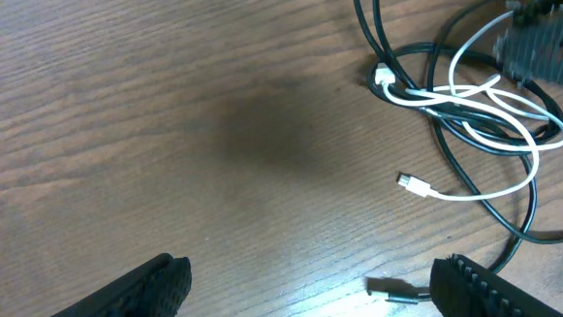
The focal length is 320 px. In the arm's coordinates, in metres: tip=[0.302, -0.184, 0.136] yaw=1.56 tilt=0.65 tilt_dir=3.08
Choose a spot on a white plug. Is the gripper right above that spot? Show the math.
White plug: at (384, 75)
Where the gripper would land: (304, 244)
Offset right in the image: about 0.061 m
Offset up in the image: about 0.130 m
Image right, in the arm's axes = (cos(yaw), sin(yaw)) = (cos(1.56), sin(1.56)) = (0.011, 1.000)
Image up, in the arm's axes = (-sin(yaw), cos(yaw)) = (-1.000, 0.011)
Move = offset right * image right + offset up * image up = 0.061 * (0.011, 1.000) + 0.130 * (-1.000, 0.011) = (-0.129, 0.062) m
New position = tip + move = (0.302, -0.184) + (-0.129, 0.062) = (0.173, -0.122) m
Length of the move = sqrt((-0.129)^2 + 0.062^2) = 0.143 m
Lined up (within 0.02 m)? 0.143 >= 0.02, so no
